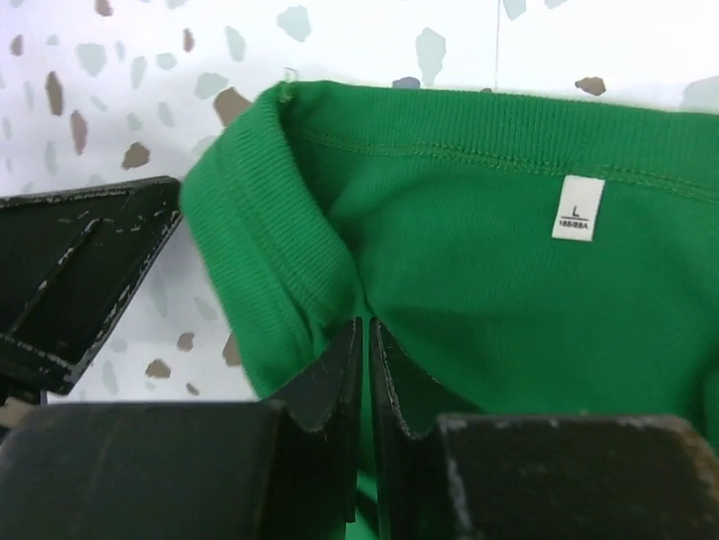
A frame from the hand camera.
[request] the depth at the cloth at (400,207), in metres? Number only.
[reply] 0.151
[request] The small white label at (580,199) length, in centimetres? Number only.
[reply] 1.8
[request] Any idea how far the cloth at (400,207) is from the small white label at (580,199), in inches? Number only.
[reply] 2.2
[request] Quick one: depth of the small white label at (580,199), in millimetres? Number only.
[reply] 126
